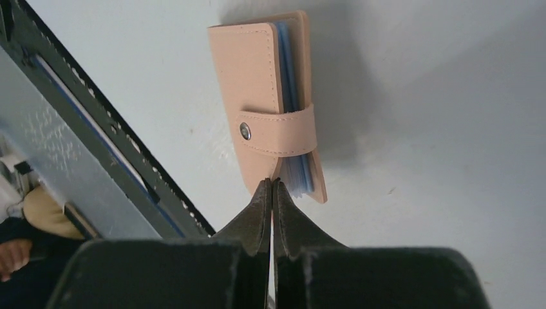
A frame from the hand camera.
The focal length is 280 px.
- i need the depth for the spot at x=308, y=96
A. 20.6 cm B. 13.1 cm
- B.
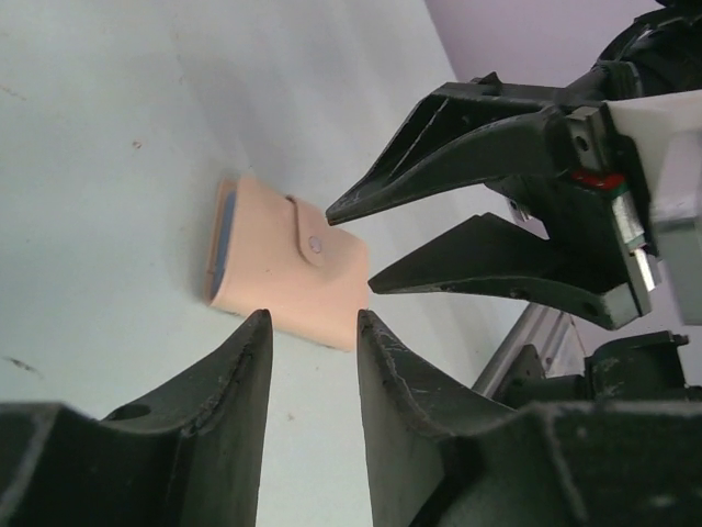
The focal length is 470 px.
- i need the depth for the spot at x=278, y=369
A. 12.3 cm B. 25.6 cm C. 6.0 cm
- B.
